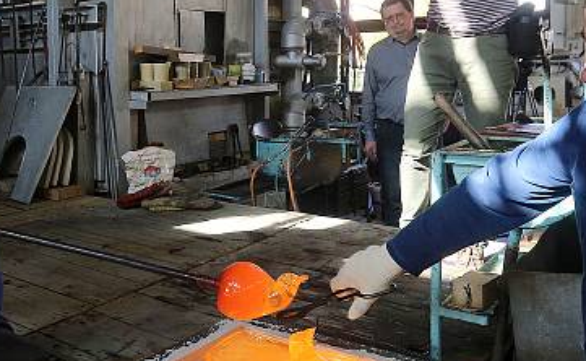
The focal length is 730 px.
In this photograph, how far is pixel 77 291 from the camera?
326cm

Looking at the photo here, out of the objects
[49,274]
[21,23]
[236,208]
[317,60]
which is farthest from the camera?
[317,60]

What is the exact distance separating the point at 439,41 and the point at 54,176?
3366 millimetres

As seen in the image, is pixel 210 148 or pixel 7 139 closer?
pixel 7 139

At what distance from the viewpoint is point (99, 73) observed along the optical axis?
5.86 m

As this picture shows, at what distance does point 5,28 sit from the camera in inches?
257

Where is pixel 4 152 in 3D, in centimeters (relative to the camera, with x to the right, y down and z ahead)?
(-240, -24, 589)

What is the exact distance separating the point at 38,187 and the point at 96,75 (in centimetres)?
104

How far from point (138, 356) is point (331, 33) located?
6600 millimetres

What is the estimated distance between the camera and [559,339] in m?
2.34

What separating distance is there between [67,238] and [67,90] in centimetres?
178

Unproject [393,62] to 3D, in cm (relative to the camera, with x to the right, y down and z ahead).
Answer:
(75, -89, 574)

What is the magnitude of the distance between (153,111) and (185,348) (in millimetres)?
4621

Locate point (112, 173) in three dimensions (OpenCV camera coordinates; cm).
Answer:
(-146, -6, 582)

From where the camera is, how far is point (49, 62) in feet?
19.6

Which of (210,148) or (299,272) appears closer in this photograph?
(299,272)

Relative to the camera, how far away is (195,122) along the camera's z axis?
271 inches

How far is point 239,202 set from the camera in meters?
5.88

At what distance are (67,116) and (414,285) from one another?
3.46m

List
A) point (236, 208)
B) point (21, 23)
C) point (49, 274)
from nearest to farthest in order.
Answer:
1. point (49, 274)
2. point (236, 208)
3. point (21, 23)

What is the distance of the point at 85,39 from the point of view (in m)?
5.96

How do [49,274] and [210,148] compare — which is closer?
[49,274]

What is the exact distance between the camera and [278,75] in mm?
8073
